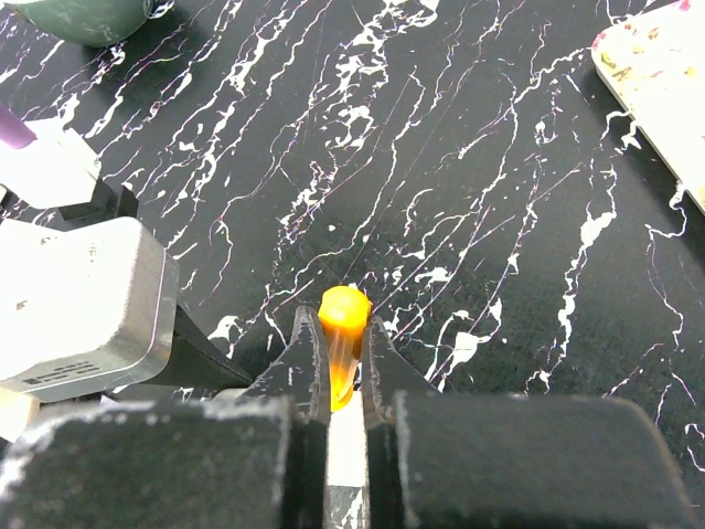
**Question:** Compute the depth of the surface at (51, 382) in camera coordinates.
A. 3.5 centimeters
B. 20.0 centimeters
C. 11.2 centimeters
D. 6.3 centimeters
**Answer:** C

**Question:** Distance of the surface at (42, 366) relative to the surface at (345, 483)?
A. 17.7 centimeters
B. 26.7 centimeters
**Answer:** A

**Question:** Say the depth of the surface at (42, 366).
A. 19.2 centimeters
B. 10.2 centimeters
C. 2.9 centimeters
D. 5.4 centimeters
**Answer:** B

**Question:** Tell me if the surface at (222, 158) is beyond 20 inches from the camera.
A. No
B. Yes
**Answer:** A

